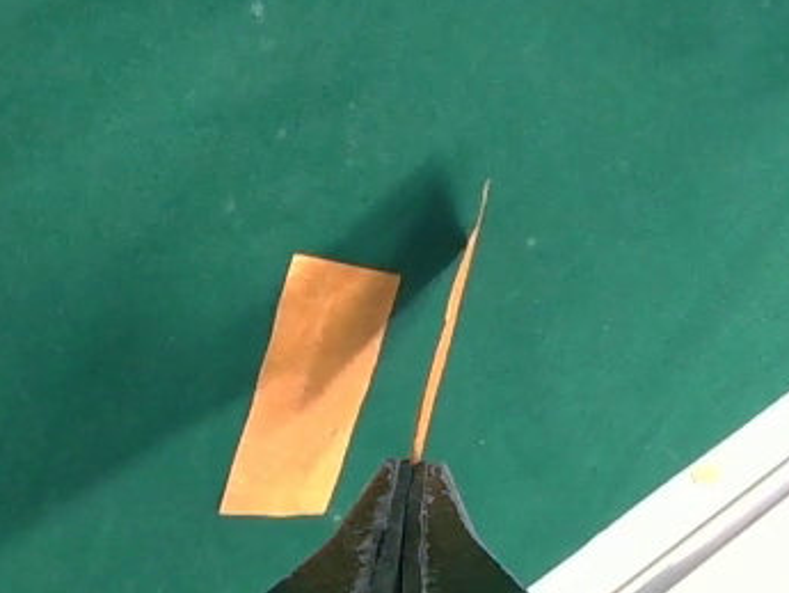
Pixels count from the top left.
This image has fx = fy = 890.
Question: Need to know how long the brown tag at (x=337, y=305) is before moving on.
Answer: Around 5.7 cm long.

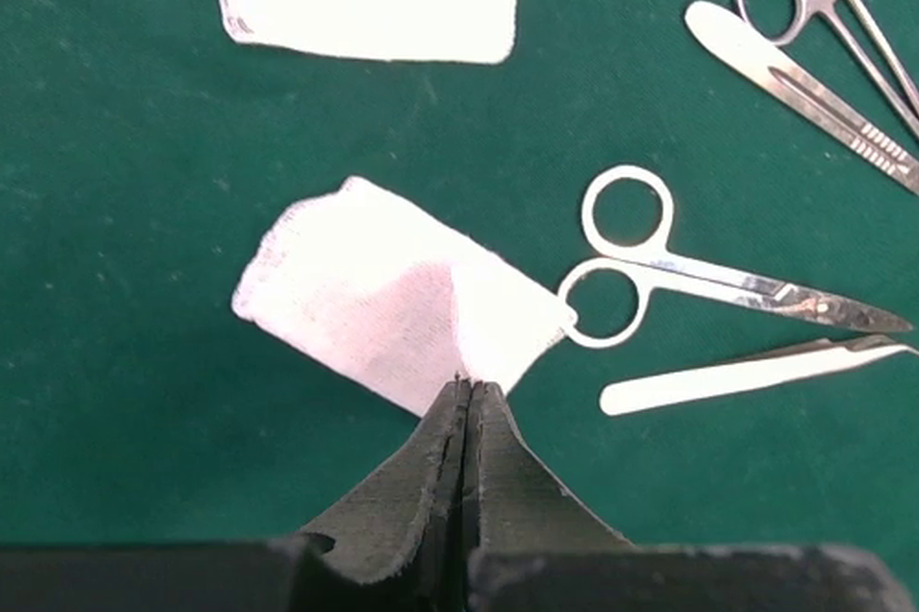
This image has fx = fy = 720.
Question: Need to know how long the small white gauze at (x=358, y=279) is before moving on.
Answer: Around 7.8 cm long.

